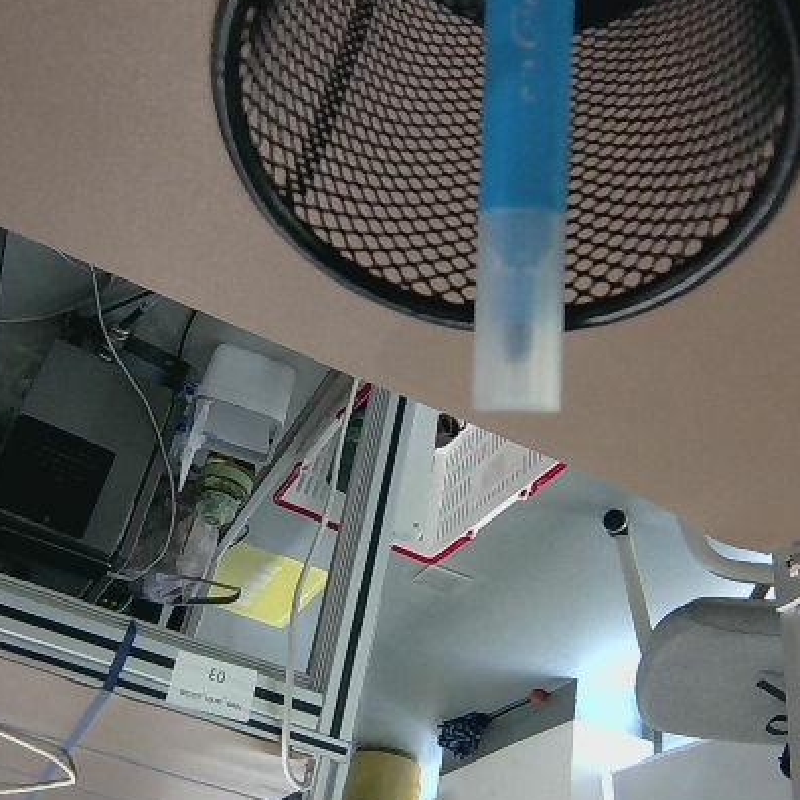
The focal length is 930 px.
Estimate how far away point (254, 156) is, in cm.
16.2
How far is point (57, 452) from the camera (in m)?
1.42
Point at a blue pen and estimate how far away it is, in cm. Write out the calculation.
Position in the image: (515, 357)
Endpoints: (483, 180), (566, 183)
Apparent size = √((566 − 483)² + (183 − 180)²) = 83 px
True size ≈ 1.5 cm
Distance = focal length × true size / apparent size = 930 × 1.5 / 83 = 16.8 cm
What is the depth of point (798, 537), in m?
0.40
